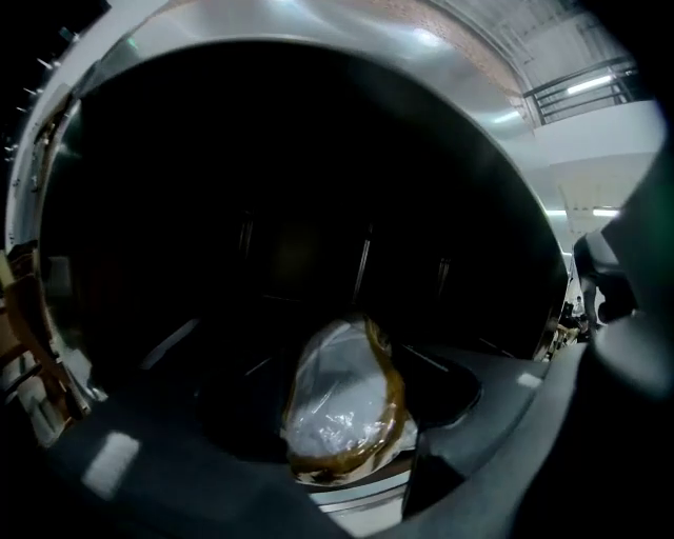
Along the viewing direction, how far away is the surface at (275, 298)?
~46.7 centimetres.
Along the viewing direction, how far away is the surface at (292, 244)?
~45.6 centimetres.
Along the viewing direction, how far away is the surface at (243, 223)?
~40.4 centimetres.
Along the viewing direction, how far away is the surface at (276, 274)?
~45.9 centimetres.
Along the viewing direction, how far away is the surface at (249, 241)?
~42.2 centimetres.
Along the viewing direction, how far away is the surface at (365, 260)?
~49.6 centimetres.
